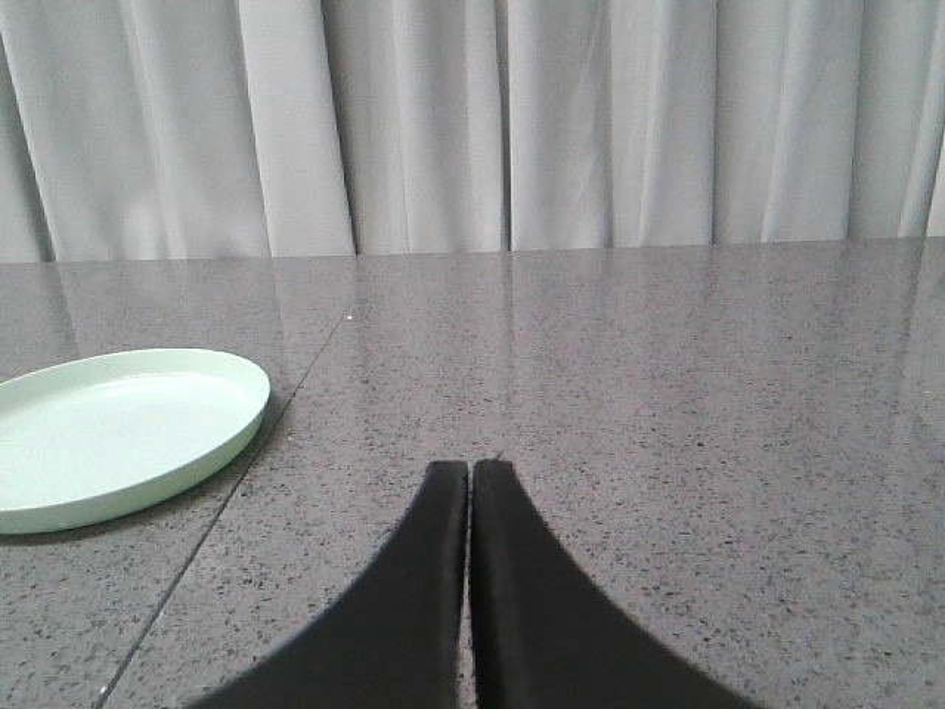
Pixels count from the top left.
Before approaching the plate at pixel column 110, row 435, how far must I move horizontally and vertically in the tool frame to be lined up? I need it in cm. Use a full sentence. The alignment correction needed for the plate at pixel column 110, row 435 in gripper coordinates is 20.1 cm left and 13.3 cm down.
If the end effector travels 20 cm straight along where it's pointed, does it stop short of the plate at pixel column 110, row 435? yes
